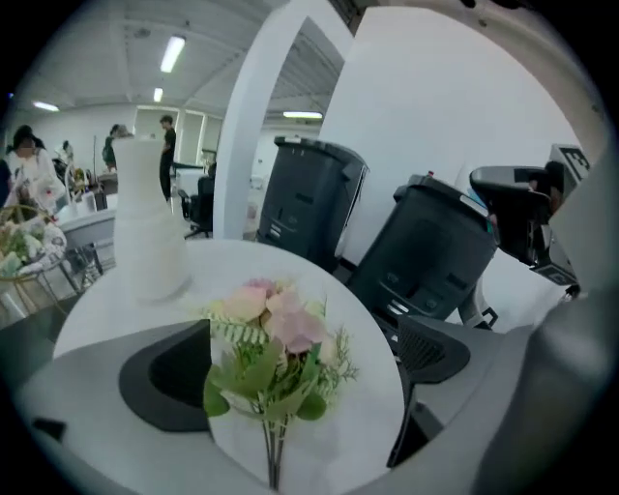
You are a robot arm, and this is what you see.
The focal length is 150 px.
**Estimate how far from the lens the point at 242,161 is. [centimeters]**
around 96.9 centimeters

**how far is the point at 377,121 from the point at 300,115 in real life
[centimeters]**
around 310.2 centimeters

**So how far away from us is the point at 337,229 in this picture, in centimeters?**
around 103.5 centimeters

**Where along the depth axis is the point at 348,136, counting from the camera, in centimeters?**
around 130.3 centimeters

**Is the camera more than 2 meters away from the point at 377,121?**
no

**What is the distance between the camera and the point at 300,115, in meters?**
around 3.043 meters

